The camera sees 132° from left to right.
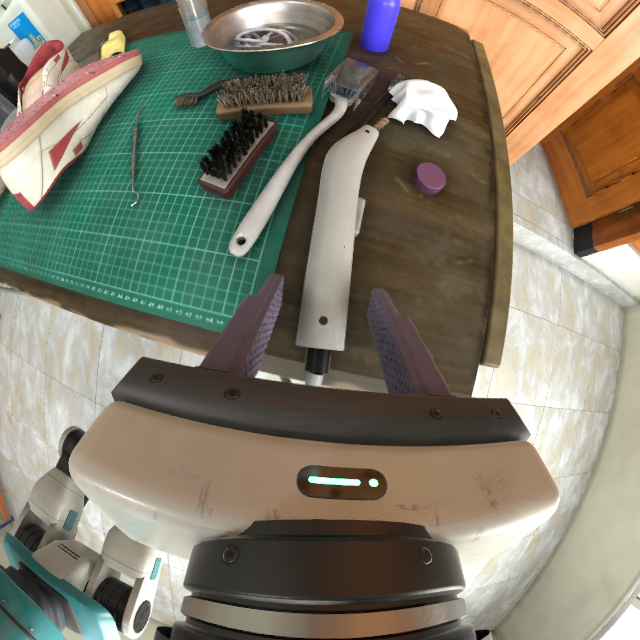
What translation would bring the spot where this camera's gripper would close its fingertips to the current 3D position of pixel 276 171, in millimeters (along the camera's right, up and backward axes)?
(-43, 113, -12)

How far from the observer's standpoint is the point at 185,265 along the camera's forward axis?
8.67 inches

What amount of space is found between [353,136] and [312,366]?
0.197 m

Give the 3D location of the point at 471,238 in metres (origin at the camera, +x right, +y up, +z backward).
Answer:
(0.149, 0.080, -0.237)

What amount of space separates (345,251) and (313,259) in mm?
24

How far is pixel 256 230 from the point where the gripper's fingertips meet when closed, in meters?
0.079

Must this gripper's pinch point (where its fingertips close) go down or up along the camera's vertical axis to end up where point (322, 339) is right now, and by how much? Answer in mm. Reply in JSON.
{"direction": "down", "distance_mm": 31}

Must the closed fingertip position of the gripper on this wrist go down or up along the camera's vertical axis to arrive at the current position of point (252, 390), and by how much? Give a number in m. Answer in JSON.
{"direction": "down", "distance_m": 0.037}

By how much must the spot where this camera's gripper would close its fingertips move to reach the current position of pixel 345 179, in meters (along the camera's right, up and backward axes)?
(0.015, 0.092, 0.010)

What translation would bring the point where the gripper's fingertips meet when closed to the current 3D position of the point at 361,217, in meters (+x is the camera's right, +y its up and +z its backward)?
(0.028, 0.064, -0.003)

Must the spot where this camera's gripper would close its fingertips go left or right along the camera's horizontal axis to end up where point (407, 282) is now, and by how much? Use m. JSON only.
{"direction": "right", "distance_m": 0.071}

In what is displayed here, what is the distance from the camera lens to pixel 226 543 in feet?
0.114

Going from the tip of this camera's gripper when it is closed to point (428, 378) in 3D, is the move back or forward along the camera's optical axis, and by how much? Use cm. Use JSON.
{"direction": "back", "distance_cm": 10.1}

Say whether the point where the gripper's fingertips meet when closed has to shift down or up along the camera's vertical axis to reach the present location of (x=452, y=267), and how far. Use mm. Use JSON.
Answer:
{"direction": "up", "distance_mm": 31}

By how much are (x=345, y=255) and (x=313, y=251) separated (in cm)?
2.3

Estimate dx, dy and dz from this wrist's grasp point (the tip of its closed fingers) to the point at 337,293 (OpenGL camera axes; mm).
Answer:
(7, 0, 15)

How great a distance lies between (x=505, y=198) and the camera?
0.784ft

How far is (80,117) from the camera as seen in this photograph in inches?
7.13

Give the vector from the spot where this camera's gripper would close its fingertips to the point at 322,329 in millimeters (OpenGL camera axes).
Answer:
(-3, -24, 18)

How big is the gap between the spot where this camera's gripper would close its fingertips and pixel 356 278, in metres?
0.038
